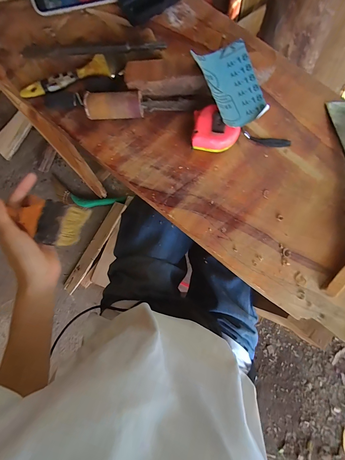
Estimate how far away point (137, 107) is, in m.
0.35
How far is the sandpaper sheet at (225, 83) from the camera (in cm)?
34.8
